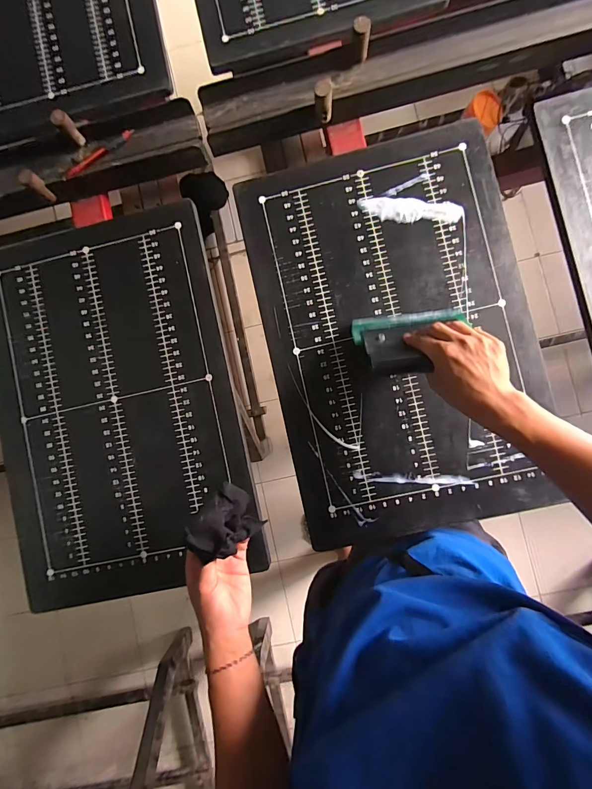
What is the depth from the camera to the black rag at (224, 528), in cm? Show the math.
Edge pixels: (189, 551), (248, 494)
Physical span across the line of sight ~ 10.0 cm
Span in pixels = sqrt((248 - 189)**2 + (551 - 494)**2) = 82 px
Focal length ~ 360 px
Depth = focal length * physical span / span in pixels = 360 * 10.0 / 82 = 43.9 cm
